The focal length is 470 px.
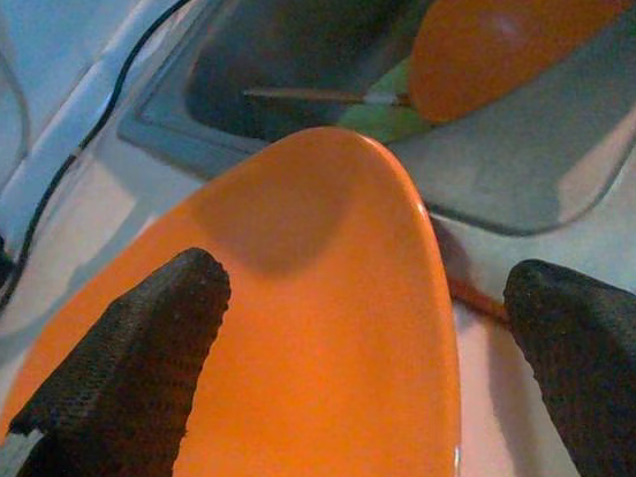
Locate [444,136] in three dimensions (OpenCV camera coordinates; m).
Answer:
(0.042, -0.034, 0.154)

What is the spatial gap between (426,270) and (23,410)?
0.243 ft

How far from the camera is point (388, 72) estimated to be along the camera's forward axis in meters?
0.47

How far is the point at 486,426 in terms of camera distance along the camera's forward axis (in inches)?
4.13

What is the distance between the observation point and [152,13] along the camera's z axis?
1.489 ft

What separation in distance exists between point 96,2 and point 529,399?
1.596 ft

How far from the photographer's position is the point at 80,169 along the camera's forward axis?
16.79 inches

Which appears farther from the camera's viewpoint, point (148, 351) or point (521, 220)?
point (521, 220)

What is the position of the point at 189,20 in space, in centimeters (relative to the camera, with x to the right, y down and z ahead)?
(-12.3, -20.9, 44.3)

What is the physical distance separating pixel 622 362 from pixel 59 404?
0.247 feet

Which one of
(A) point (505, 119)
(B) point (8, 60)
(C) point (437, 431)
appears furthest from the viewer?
(B) point (8, 60)

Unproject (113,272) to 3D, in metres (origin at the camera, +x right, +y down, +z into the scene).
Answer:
(-0.099, 0.017, 0.225)

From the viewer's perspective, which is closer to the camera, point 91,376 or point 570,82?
point 91,376

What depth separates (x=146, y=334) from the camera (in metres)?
0.07

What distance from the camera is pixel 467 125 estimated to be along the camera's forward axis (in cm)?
15.0

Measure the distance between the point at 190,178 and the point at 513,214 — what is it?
20.5cm

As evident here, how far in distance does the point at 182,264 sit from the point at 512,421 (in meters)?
0.08

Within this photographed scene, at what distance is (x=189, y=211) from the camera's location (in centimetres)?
20.6

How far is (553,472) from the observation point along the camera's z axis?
0.309 feet

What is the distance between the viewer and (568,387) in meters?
0.08

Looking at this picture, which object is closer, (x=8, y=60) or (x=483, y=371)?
(x=483, y=371)

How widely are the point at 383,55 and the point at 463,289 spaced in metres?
0.41

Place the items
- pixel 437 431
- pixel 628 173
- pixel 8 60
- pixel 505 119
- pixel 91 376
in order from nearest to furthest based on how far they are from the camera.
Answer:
pixel 91 376, pixel 437 431, pixel 628 173, pixel 505 119, pixel 8 60
